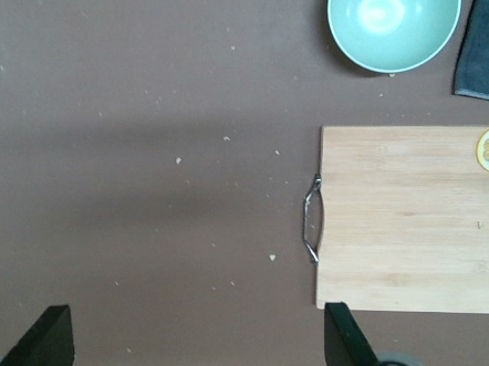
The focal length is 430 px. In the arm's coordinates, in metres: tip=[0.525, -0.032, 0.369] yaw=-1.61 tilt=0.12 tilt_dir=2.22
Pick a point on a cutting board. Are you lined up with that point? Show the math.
Cutting board: pixel (420, 227)
Where the gripper would land: (243, 146)
Error right in the image ≈ 0.217 m
Error up in the image ≈ -0.097 m
Image right, in the arm's axes = (cos(yaw), sin(yaw)) = (cos(-1.61), sin(-1.61)) = (-0.039, -0.999)
Image up, in the arm's axes = (-sin(yaw), cos(yaw)) = (0.999, -0.039)
Move = error right * image right + error up * image up = 0.217 * (-0.039, -0.999) + (-0.097) * (0.999, -0.039) = (-0.105, -0.213) m
Target = tip + move = (0.525, -0.032) + (-0.105, -0.213) = (0.420, -0.245) m
Length of the move = sqrt((-0.105)^2 + (-0.213)^2) = 0.237 m
Lined up (within 0.02 m)? 0.237 >= 0.02, so no
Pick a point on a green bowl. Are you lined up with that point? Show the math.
Green bowl: pixel (394, 8)
Where the gripper would land: (243, 146)
Error right in the image ≈ 0.169 m
Error up in the image ≈ 0.159 m
Image right, in the arm's axes = (cos(yaw), sin(yaw)) = (cos(-1.61), sin(-1.61)) = (-0.039, -0.999)
Image up, in the arm's axes = (-sin(yaw), cos(yaw)) = (0.999, -0.039)
Move = error right * image right + error up * image up = 0.169 * (-0.039, -0.999) + 0.159 * (0.999, -0.039) = (0.152, -0.175) m
Target = tip + move = (0.525, -0.032) + (0.152, -0.175) = (0.677, -0.207) m
Length of the move = sqrt(0.152^2 + (-0.175)^2) = 0.232 m
Lined up (within 0.02 m)? 0.232 >= 0.02, so no
